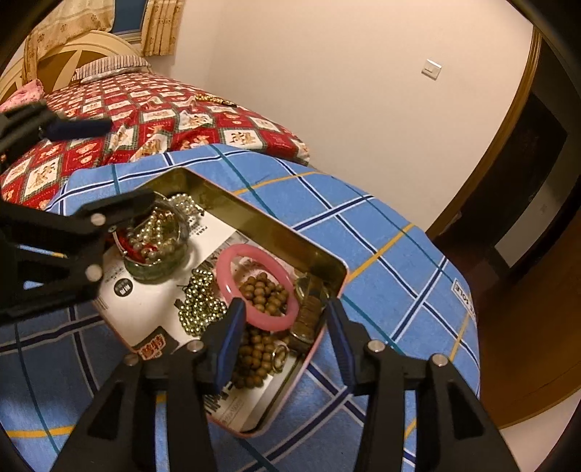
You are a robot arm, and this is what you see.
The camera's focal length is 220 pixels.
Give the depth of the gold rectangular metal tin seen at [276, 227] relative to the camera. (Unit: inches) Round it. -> 7 inches
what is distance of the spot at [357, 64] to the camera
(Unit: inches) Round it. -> 35 inches
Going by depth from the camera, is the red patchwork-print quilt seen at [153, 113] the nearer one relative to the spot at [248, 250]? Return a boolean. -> False
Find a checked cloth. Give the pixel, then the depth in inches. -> [381, 232], 11 inches
